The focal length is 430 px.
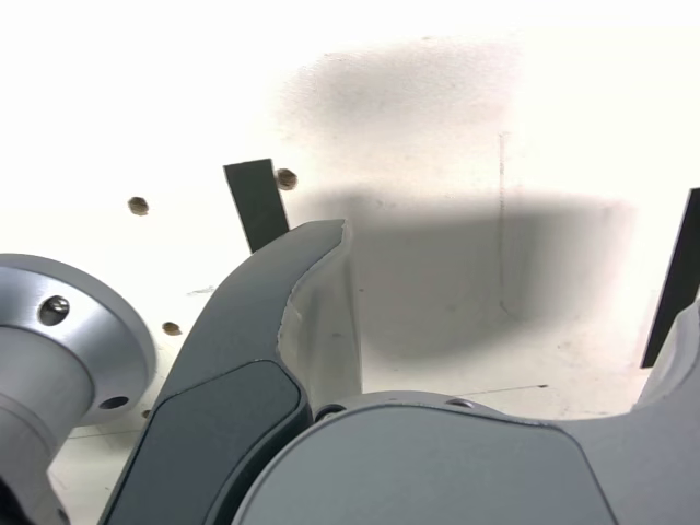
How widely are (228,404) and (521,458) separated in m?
0.044

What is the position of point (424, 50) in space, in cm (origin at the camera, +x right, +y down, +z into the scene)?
(2.8, -7.5, 15.0)

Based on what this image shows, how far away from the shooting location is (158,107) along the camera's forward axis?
0.159 meters

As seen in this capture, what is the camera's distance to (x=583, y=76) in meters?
0.155

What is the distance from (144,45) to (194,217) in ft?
0.218

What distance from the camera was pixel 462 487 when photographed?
0.051 meters

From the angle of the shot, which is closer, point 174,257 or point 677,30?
point 677,30

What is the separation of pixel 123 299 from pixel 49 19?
0.117 meters

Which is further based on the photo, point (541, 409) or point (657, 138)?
point (541, 409)

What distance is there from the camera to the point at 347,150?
0.168 m

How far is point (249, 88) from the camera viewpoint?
156 millimetres

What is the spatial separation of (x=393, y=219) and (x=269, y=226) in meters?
0.054

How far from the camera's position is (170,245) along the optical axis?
189 mm

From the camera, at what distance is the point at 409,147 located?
16.8cm

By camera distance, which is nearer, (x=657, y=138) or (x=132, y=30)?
(x=132, y=30)

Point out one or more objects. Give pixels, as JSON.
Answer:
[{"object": "dark band", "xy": [675, 279]}]

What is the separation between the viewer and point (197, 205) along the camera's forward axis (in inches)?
7.07

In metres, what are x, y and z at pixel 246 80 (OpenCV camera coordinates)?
(-0.036, -0.066, 0.154)
